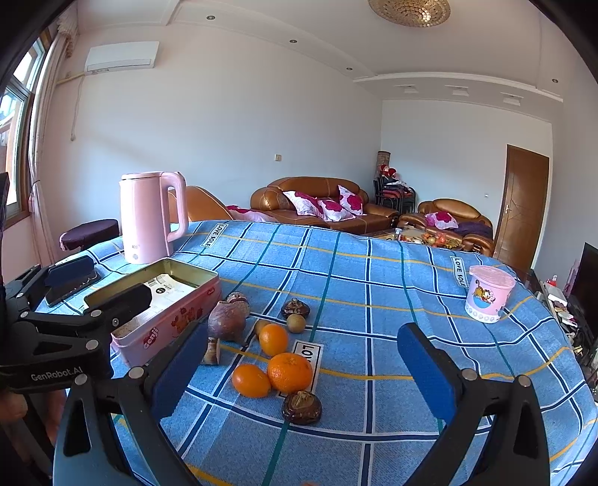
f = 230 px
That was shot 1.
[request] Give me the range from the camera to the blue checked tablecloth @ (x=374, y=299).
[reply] 15.1 inches
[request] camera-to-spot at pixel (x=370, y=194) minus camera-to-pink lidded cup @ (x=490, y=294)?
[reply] 155.1 inches
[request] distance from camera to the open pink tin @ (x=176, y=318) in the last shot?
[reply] 10.2 inches
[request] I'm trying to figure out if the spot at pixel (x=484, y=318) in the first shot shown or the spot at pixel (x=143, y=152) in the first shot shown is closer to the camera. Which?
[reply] The spot at pixel (x=484, y=318) in the first shot shown
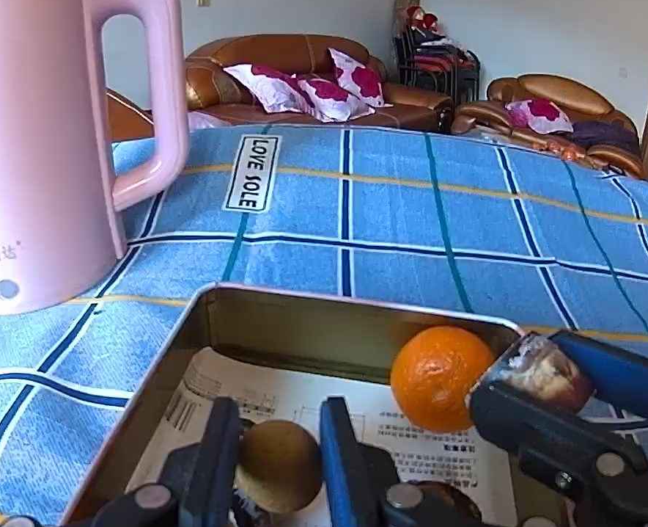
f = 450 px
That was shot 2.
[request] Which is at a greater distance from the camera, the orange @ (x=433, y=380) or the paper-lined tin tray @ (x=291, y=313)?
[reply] The paper-lined tin tray
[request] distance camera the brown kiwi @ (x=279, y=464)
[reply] 4.3 inches
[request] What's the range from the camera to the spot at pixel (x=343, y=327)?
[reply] 8.0 inches
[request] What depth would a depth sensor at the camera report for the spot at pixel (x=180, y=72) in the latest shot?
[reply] 10.1 inches
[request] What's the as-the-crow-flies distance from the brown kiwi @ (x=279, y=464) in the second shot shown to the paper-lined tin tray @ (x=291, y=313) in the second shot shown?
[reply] 3.9 inches
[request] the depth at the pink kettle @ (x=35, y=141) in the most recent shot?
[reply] 8.3 inches
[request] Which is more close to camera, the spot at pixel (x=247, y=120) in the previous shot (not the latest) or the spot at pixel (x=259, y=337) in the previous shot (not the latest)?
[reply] The spot at pixel (x=259, y=337) in the previous shot (not the latest)
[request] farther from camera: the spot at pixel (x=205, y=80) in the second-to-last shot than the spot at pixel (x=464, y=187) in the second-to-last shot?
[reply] No
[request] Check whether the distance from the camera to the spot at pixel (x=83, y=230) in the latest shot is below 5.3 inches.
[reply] No
